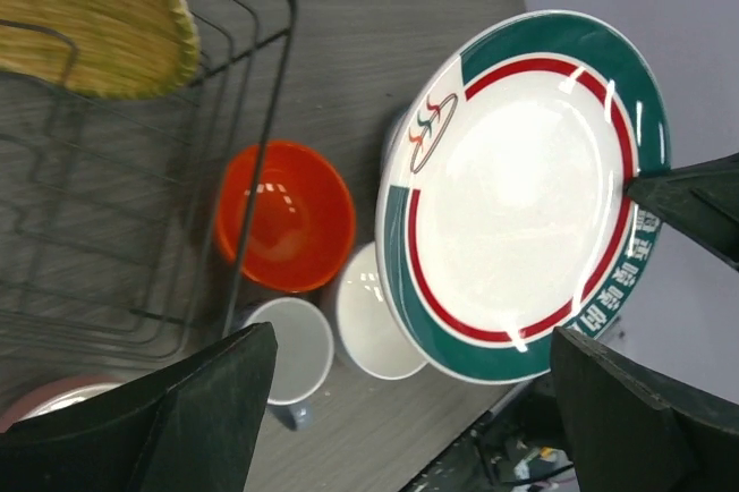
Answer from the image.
how far left or right do the fingers have to go to be in line with the white bowl at (378, 351)
A rough figure will do. Reply in plain English.
With respect to the gripper tips, the lateral displacement of the white bowl at (378, 351) is 3 centimetres to the left.
If the gripper moves 8.3 centimetres in the direction it points, is it still short of the orange-red bowl at (304, 218), or not?
yes
hmm, the orange-red bowl at (304, 218)... left of my hand or right? Reply in plain English.
In the photo, the orange-red bowl at (304, 218) is found to the left of the gripper.
Compute the distance between the fingertips and the dish rack at (87, 282). A rough figure will do. Reply in plain English.
The dish rack at (87, 282) lies roughly 27 centimetres from the fingertips.
Report the distance the white bowl at (378, 351) lies ahead of the fingertips along the gripper's heading. A rough figure will do. Reply in plain English.
In the pointing direction, the distance still to close between the jaws and the white bowl at (378, 351) is 13 centimetres.
